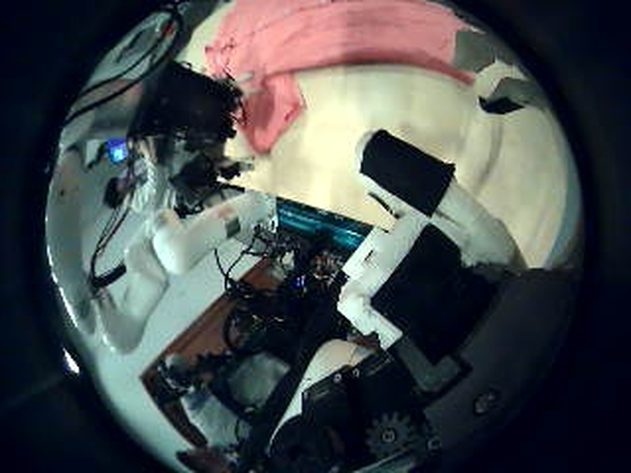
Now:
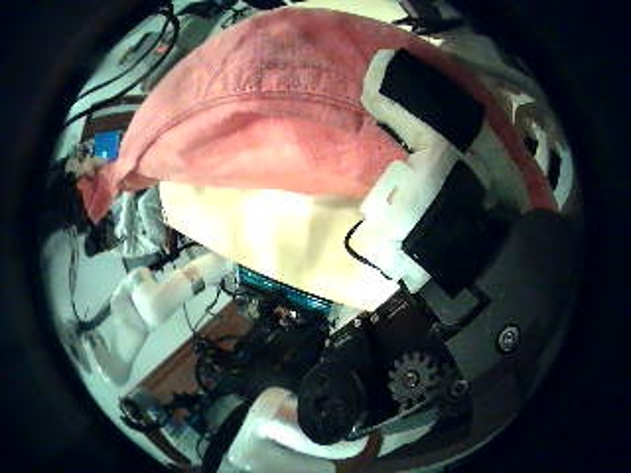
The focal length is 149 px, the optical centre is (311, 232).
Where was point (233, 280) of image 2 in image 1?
[270, 225]
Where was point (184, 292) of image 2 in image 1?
[215, 234]
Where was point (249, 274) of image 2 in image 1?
[290, 214]
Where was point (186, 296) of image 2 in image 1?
[218, 238]
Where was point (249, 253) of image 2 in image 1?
[295, 181]
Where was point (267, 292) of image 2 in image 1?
[308, 236]
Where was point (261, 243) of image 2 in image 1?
[312, 165]
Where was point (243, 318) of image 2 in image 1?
[271, 276]
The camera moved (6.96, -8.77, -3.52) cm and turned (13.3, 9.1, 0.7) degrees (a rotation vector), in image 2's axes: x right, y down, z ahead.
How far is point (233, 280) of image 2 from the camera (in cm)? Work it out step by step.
In image 1: (270, 225)
Lens distortion: too large to triangulate
Depth by eye ≈ 50.5 cm
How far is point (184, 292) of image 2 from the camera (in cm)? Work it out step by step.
In image 1: (215, 234)
Lens distortion: too large to triangulate
Depth by eye ≈ 30.2 cm
